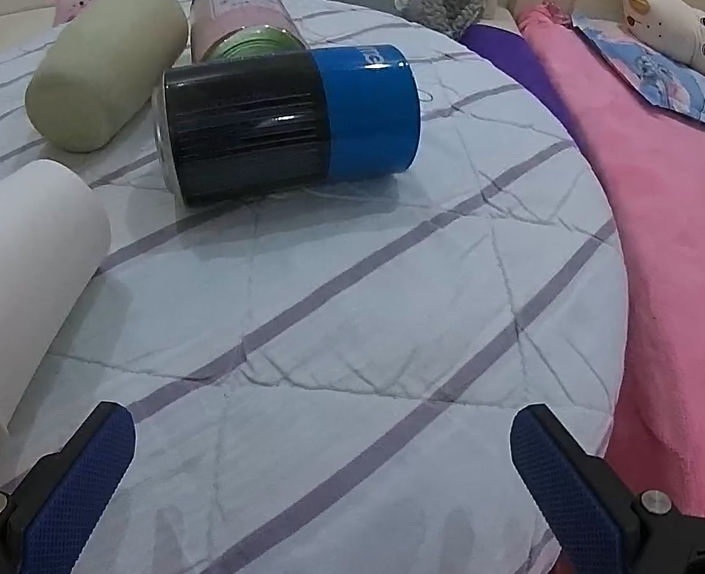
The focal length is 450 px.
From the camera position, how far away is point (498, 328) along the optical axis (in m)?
0.172

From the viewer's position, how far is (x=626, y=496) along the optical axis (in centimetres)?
6.9

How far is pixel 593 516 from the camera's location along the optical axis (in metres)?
0.069

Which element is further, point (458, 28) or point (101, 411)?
point (458, 28)

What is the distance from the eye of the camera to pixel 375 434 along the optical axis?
14.0cm

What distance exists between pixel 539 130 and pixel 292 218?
7.48 inches

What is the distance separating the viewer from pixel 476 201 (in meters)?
0.218

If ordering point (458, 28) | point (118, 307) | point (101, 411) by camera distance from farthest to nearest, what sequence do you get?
point (458, 28) > point (118, 307) > point (101, 411)

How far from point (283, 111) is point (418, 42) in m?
0.242

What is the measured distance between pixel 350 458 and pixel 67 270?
11.3 cm

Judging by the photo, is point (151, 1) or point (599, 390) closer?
point (599, 390)

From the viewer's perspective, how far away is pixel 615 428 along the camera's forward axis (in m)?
0.436

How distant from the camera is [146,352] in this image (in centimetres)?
14.9

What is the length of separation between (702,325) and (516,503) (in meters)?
0.441

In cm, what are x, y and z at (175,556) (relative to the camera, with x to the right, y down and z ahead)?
(-5.0, 7.9, 10.8)

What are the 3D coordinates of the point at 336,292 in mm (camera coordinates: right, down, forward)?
(-6, 2, 174)

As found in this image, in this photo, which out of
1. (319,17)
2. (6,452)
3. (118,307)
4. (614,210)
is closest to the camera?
(6,452)

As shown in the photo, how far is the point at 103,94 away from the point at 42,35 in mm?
279

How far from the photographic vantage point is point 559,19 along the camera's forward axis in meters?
0.933

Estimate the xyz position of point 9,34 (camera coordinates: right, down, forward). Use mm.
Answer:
(-1019, -764, 907)

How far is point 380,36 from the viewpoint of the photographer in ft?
1.127

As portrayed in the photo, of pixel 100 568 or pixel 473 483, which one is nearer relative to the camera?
pixel 100 568

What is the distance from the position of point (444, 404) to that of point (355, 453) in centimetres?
3.5
